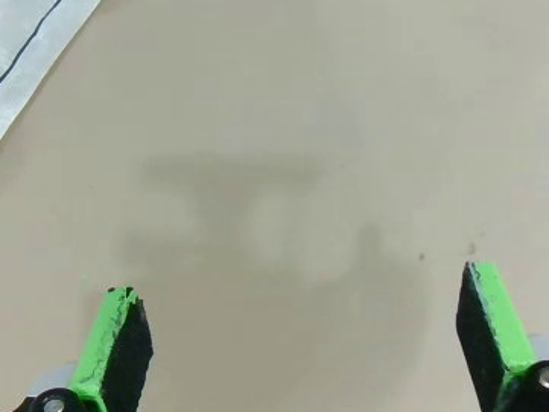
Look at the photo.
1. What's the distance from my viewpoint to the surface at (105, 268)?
24.9 centimetres
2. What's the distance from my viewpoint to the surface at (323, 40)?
26.3 centimetres
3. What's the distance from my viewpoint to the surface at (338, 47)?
26.4 centimetres
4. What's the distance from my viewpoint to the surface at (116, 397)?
10.5 centimetres
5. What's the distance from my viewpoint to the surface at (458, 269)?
27.1 centimetres
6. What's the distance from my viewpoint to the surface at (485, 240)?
27.3 centimetres
